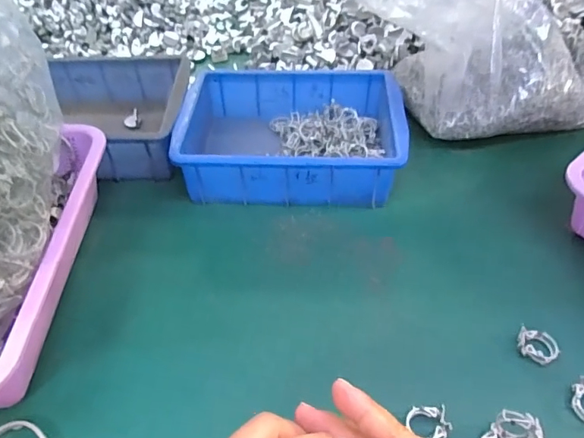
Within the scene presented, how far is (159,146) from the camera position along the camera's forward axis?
0.50 meters

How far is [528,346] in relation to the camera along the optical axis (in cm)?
37.7

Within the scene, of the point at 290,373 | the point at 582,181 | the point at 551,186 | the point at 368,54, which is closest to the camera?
the point at 290,373

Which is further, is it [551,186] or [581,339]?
[551,186]

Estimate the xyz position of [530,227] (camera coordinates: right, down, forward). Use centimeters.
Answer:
(24.1, 0.9, 46.5)

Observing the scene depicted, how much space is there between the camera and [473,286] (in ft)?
1.38

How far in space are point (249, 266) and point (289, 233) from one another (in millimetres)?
57

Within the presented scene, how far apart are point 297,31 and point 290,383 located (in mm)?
524

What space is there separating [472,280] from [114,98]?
0.51 meters

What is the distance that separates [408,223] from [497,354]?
0.15 m

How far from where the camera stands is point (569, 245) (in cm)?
44.8

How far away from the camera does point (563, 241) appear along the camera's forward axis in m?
0.45

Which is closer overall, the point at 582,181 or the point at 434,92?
the point at 582,181

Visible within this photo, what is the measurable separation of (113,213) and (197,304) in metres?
0.16

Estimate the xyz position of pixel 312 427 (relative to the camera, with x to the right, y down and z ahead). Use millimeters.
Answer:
(11, 113, 248)

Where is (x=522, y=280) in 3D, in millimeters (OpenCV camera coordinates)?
(210, 56, 420)

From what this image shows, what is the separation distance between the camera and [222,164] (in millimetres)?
461

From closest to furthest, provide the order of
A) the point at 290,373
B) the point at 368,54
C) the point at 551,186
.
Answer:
the point at 290,373, the point at 551,186, the point at 368,54

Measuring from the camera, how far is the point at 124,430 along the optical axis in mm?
345

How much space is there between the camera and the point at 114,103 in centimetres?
63.2

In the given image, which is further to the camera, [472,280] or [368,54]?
[368,54]

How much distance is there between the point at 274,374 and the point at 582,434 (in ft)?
0.76

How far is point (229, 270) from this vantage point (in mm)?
438
